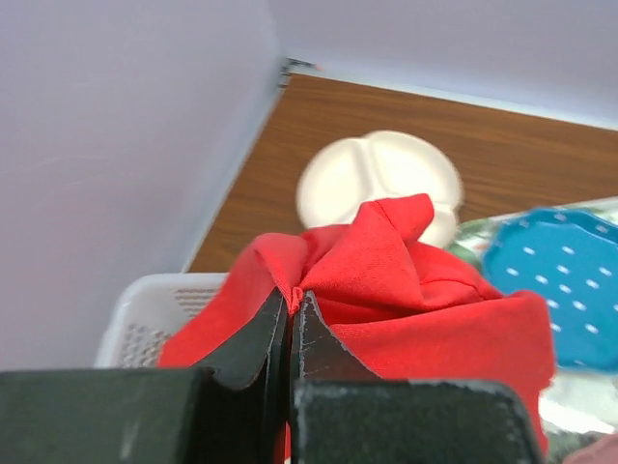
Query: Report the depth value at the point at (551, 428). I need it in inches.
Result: 15.0 in
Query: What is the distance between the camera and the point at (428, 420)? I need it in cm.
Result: 3.1 cm
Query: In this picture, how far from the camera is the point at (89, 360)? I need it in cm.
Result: 43.2 cm
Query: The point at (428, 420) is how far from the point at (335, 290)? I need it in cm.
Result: 10.9 cm
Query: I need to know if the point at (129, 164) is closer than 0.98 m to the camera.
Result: Yes
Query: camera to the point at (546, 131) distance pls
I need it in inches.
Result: 21.6 in
